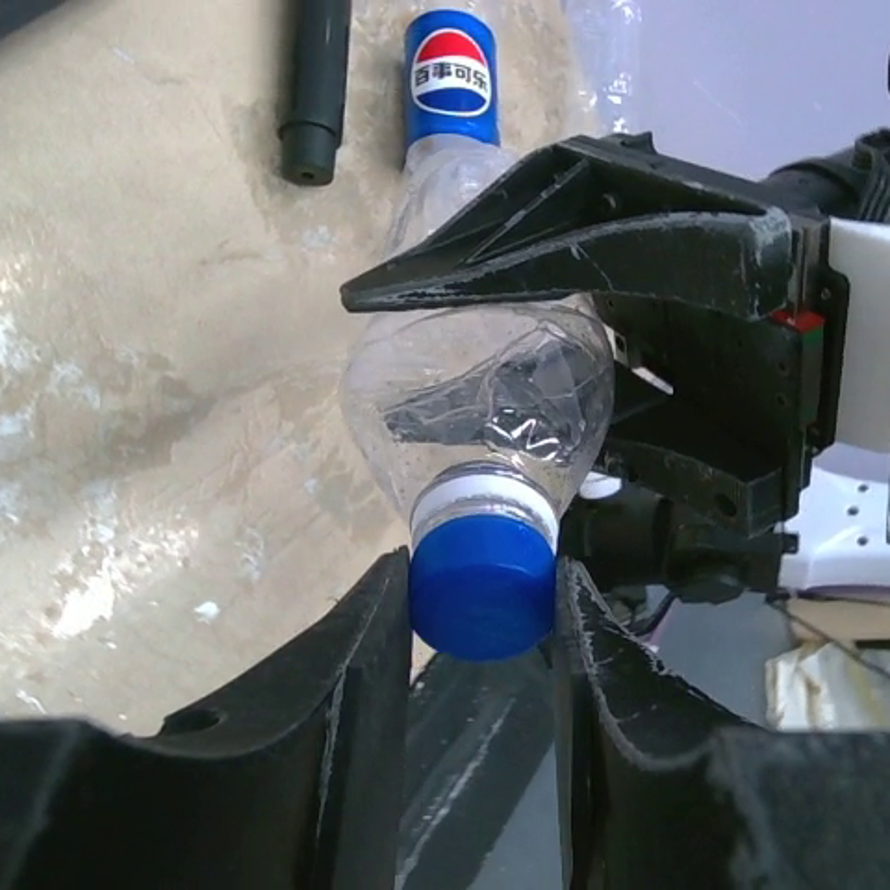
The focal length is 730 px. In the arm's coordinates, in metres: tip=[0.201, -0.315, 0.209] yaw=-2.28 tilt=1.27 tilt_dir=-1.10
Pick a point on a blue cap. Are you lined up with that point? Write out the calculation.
Blue cap: pixel (483, 570)
Going straight down, the gripper lands at: (85, 593)
Offset right in the image ≈ -0.014 m (measured in the arm's xy plane; from this camera angle, the point appears right of the landing spot)
Offset up in the image ≈ -0.001 m
Image right, in the arm's axes = (cos(yaw), sin(yaw)) = (cos(-2.28), sin(-2.28)) = (-0.651, -0.759)
Image up, in the arm's axes = (-sin(yaw), cos(yaw)) = (0.759, -0.651)
Move = offset right * image right + offset up * image up = -0.014 * (-0.651, -0.759) + (-0.001) * (0.759, -0.651) = (0.008, 0.011) m
Goal = tip + move = (0.201, -0.315) + (0.008, 0.011) = (0.209, -0.304) m
Distance to move = sqrt(0.008^2 + 0.011^2) = 0.014 m
Lined up (within 0.02 m)? 0.014 < 0.02, so yes
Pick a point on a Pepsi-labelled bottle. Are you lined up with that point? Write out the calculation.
Pepsi-labelled bottle: pixel (479, 408)
Going straight down, the gripper lands at: (85, 593)
Offset right in the image ≈ 0.004 m
Offset up in the image ≈ 0.037 m
Image right, in the arm's axes = (cos(yaw), sin(yaw)) = (cos(-2.28), sin(-2.28)) = (-0.651, -0.759)
Image up, in the arm's axes = (-sin(yaw), cos(yaw)) = (0.759, -0.651)
Move = offset right * image right + offset up * image up = 0.004 * (-0.651, -0.759) + 0.037 * (0.759, -0.651) = (0.025, -0.027) m
Goal = tip + move = (0.201, -0.315) + (0.025, -0.027) = (0.226, -0.342) m
Distance to move = sqrt(0.025^2 + (-0.027)^2) = 0.037 m
Lined up (within 0.02 m)? 0.037 >= 0.02, so no
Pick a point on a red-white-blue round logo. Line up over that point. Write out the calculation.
Red-white-blue round logo: pixel (449, 65)
Going straight down, the gripper lands at: (85, 593)
Offset right in the image ≈ 0.125 m
Offset up in the image ≈ 0.288 m
Image right, in the arm's axes = (cos(yaw), sin(yaw)) = (cos(-2.28), sin(-2.28)) = (-0.651, -0.759)
Image up, in the arm's axes = (-sin(yaw), cos(yaw)) = (0.759, -0.651)
Move = offset right * image right + offset up * image up = 0.125 * (-0.651, -0.759) + 0.288 * (0.759, -0.651) = (0.137, -0.282) m
Goal = tip + move = (0.201, -0.315) + (0.137, -0.282) = (0.338, -0.597) m
Distance to move = sqrt(0.137^2 + (-0.282)^2) = 0.314 m
Lined up before the move (within 0.02 m)? 0.314 >= 0.02, so no
